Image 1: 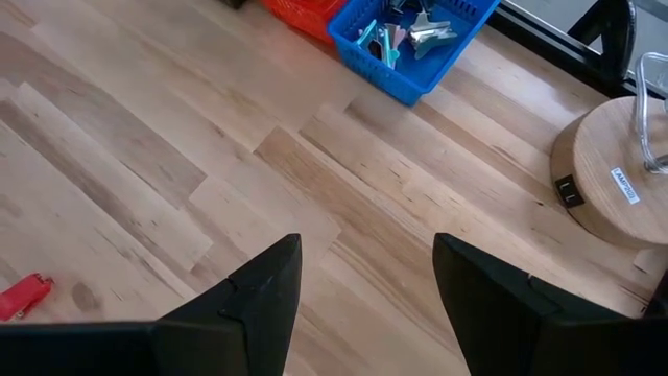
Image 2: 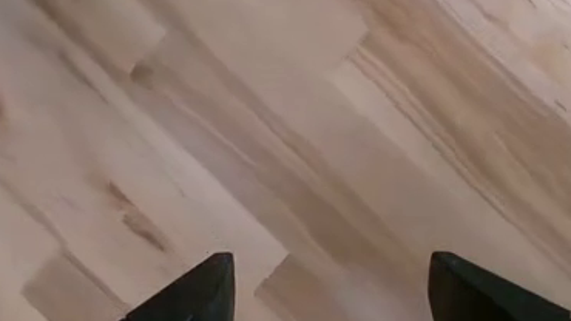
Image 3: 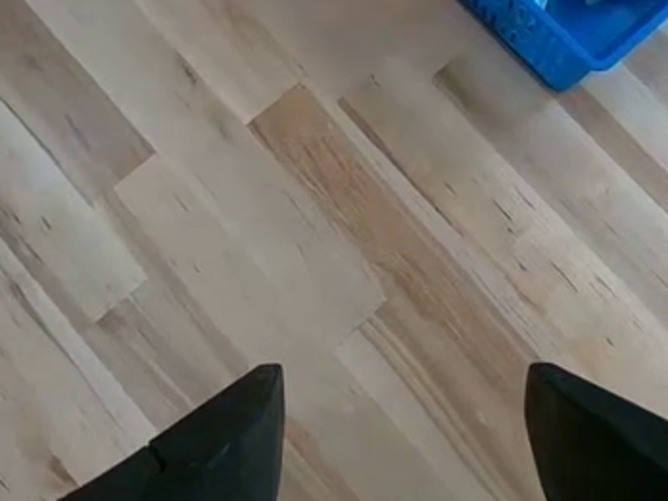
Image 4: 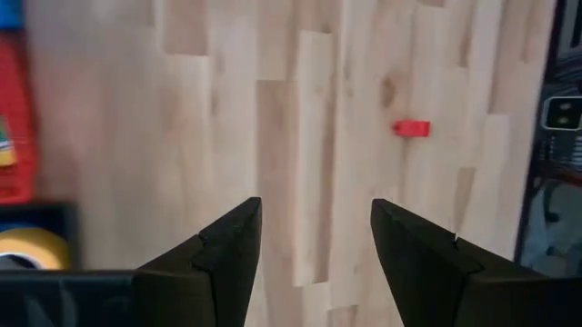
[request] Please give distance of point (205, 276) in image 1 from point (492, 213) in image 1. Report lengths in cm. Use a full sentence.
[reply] A string stretched from point (205, 276) in image 1 to point (492, 213) in image 1 would measure 27.5 centimeters.
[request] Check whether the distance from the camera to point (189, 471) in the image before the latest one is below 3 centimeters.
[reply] nope
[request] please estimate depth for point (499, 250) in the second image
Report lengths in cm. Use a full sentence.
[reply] Looking through the camera, point (499, 250) in the second image is about 28.3 centimeters away.
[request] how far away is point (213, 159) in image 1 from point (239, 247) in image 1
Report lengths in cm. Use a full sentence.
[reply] The estimated distance from point (213, 159) in image 1 to point (239, 247) in image 1 is 9.3 centimeters.
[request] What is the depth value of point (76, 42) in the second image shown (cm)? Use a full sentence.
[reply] From where the picture was taken, point (76, 42) in the second image shown is about 30.7 centimeters away.
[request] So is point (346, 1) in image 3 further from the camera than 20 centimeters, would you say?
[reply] yep
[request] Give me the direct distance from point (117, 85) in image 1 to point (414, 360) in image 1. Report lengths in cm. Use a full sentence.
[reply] The actual distance between point (117, 85) in image 1 and point (414, 360) in image 1 is close to 40.3 centimeters.
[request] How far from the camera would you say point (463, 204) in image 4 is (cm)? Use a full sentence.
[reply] In camera coordinates, point (463, 204) in image 4 has a depth of 40.1 centimeters.
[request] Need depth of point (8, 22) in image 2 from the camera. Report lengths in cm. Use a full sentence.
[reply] Point (8, 22) in image 2 appears at a camera distance of 31.0 centimeters.
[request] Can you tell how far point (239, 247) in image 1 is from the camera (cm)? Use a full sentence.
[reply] The range from the camera to point (239, 247) in image 1 is 31.4 centimeters.
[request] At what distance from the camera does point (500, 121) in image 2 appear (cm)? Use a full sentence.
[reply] Looking through the camera, point (500, 121) in image 2 is about 28.8 centimeters away.
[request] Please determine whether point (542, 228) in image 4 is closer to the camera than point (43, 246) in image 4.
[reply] nope
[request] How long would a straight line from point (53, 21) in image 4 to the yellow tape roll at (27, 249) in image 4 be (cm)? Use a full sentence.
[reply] The distance of point (53, 21) in image 4 from the yellow tape roll at (27, 249) in image 4 is about 17.4 centimeters.
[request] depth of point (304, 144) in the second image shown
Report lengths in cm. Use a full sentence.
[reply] The scene depth at point (304, 144) in the second image shown is 29.4 centimeters.
